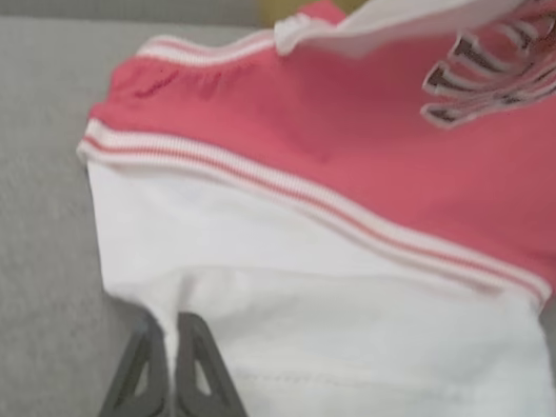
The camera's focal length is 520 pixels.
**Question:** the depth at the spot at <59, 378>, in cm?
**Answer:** 10.5

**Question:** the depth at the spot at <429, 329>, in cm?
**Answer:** 15.1

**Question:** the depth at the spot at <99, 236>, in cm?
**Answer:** 14.1

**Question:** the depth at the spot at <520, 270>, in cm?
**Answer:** 18.7

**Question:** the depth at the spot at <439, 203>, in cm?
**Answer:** 19.8

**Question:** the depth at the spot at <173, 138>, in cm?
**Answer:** 18.0

